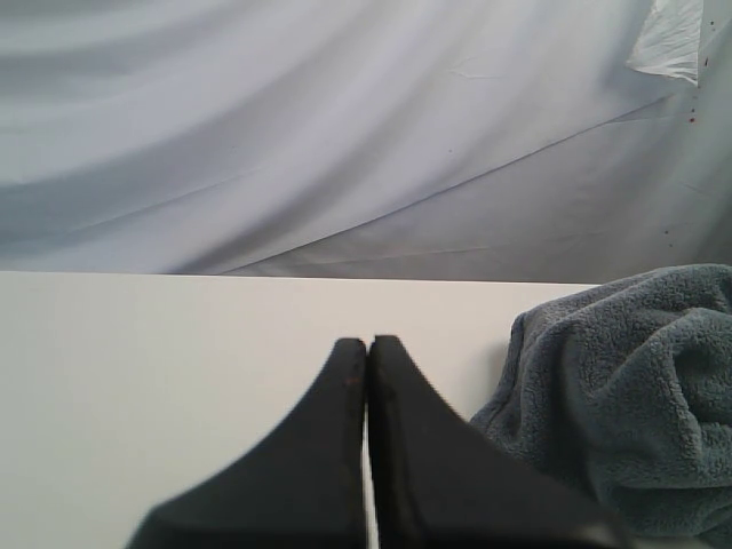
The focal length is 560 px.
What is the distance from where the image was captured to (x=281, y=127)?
2.234 ft

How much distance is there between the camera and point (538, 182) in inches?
29.71

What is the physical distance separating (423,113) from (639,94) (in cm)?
27.4

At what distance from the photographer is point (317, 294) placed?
1.426 ft

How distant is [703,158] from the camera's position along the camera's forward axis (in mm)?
754

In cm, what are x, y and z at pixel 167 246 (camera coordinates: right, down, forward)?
(-25.6, -0.3, 73.7)

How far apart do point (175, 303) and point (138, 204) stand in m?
0.327

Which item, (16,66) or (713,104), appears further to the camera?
(713,104)

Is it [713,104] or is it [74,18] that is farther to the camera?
[713,104]

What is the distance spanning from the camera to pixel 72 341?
384 mm

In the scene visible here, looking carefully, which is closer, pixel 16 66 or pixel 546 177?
pixel 16 66

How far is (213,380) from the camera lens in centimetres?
34.8

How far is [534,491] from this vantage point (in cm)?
6.2

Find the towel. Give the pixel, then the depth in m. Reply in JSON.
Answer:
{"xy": [623, 390], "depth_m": 0.217}

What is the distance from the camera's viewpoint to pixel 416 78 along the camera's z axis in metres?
0.667

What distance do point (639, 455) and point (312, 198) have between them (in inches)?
22.00

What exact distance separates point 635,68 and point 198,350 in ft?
2.018

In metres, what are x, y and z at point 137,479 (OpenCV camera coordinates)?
(-0.112, 0.115, 0.283)
